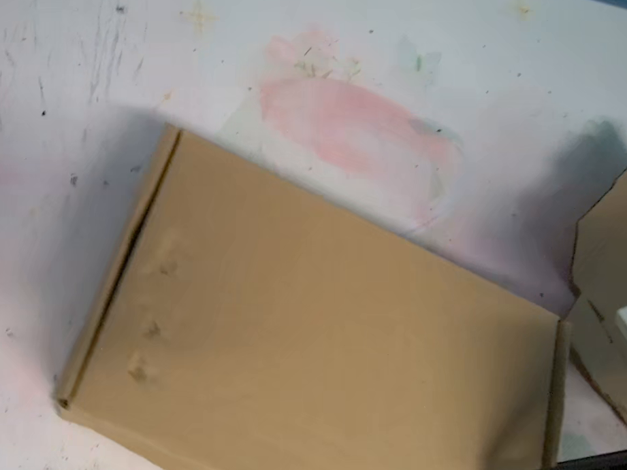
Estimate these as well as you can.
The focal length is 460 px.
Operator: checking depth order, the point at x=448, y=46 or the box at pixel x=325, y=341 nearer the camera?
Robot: Of the point at x=448, y=46 and the box at pixel x=325, y=341, the shallower in depth is the box at pixel x=325, y=341.
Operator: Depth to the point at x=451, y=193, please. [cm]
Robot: The camera is separated from the point at x=451, y=193 by 42.1 cm.
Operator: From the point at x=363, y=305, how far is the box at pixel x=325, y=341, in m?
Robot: The 3D distance between the point at x=363, y=305 and the box at pixel x=325, y=341 comes to 0.035 m.
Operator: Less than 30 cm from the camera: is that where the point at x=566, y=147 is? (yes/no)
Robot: no
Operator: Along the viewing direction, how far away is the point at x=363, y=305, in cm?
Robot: The estimated depth of the point at x=363, y=305 from the camera is 29.6 cm.
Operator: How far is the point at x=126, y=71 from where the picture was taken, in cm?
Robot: From where the picture was taken, the point at x=126, y=71 is about 32.3 cm away.
